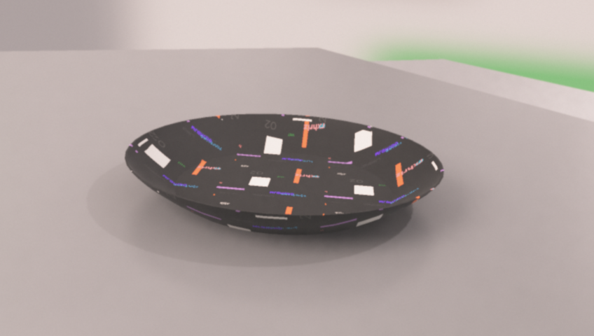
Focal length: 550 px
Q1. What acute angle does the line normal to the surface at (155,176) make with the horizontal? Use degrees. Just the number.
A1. 52

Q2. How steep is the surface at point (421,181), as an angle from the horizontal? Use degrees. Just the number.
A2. 40

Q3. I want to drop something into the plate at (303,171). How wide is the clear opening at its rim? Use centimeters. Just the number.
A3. 27.6

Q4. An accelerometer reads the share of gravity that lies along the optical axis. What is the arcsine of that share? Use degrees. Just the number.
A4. 19

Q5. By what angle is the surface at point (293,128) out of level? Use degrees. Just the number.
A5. 41

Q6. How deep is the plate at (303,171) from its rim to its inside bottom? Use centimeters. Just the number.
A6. 3.3

